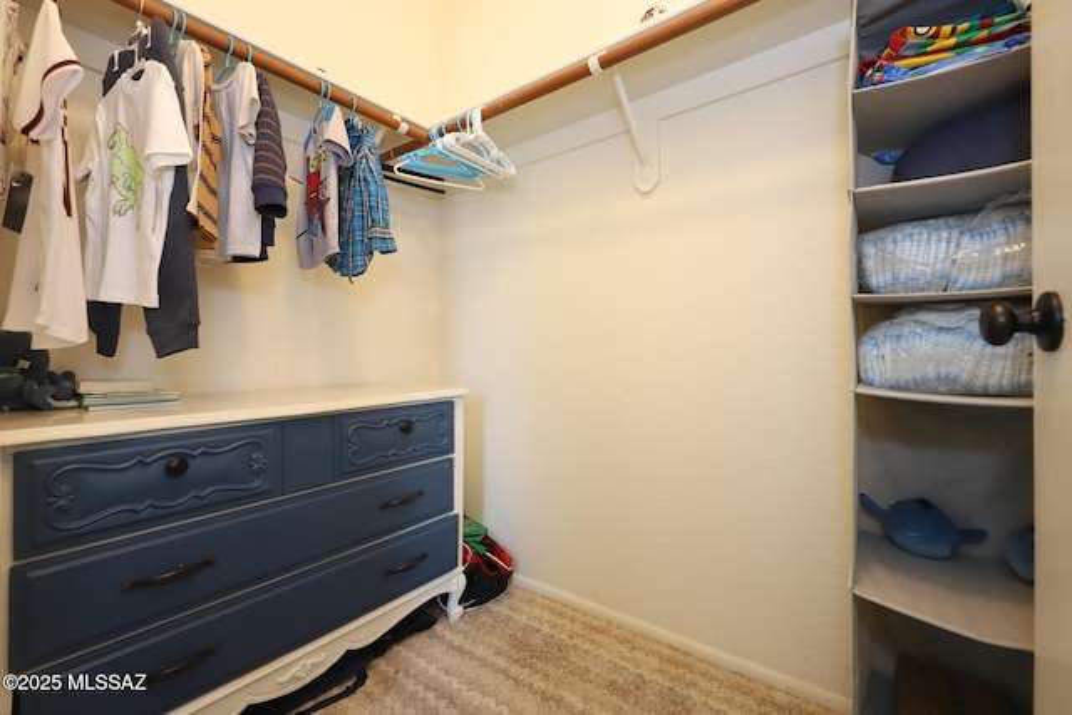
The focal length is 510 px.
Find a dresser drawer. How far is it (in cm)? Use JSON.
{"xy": [206, 560], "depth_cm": 88.7}
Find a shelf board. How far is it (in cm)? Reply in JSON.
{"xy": [947, 591], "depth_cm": 79.5}
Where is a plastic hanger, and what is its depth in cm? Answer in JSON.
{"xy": [438, 166], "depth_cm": 134.6}
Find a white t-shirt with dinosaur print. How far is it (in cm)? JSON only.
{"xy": [131, 185], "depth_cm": 88.3}
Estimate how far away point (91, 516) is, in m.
0.780
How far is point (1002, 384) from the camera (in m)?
0.732
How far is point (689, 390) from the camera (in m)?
1.218
